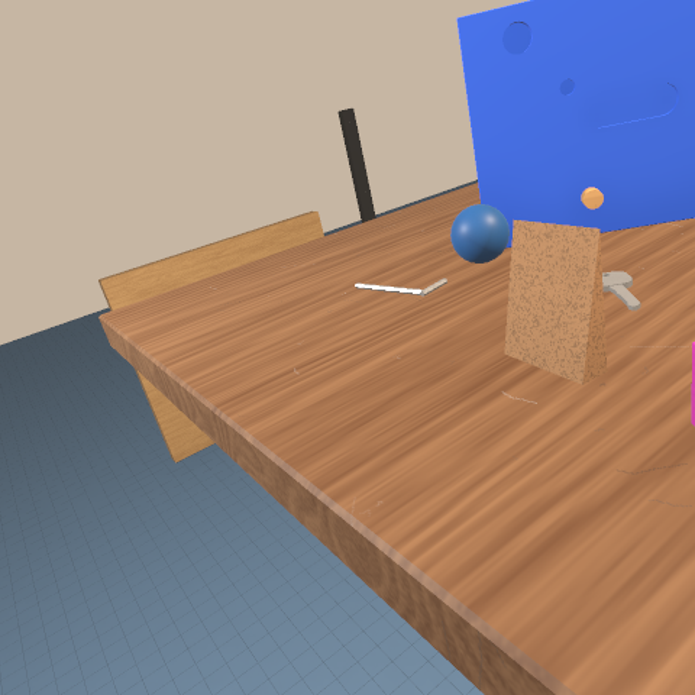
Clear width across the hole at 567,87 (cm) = 1.0 cm
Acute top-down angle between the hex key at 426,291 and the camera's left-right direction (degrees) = 47 deg
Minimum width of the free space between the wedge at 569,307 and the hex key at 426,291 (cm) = 10.3 cm
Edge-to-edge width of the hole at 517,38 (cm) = 1.9 cm
